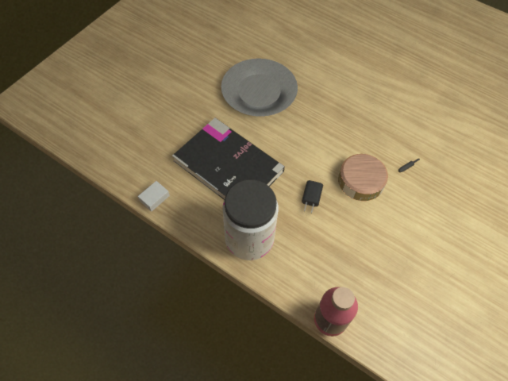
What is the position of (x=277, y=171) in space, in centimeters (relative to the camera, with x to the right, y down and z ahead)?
(4.3, -3.4, 87.0)

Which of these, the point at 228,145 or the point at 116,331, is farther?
the point at 116,331

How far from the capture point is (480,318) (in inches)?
29.99

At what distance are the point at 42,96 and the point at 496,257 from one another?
912 millimetres

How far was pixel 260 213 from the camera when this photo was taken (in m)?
0.697

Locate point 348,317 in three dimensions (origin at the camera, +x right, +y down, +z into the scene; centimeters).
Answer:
(13.2, 17.8, 67.2)

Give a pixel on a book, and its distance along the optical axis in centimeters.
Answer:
[225,159], 88.2 centimeters

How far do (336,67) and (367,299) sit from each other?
1.671 ft

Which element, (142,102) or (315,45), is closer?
(142,102)

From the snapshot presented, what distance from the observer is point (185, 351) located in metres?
1.488

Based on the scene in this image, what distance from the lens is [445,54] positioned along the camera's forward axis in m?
1.055

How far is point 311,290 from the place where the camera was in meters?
0.780

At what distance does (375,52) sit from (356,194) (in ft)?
1.258

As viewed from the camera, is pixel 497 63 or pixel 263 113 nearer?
pixel 263 113

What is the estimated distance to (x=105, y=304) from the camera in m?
1.556

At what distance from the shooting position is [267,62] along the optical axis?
3.323 feet

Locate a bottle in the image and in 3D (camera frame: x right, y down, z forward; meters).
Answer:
(336, 311), at (0.115, 0.169, 0.668)

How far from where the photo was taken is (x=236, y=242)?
2.450 feet

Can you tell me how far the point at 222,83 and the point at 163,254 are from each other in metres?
0.837
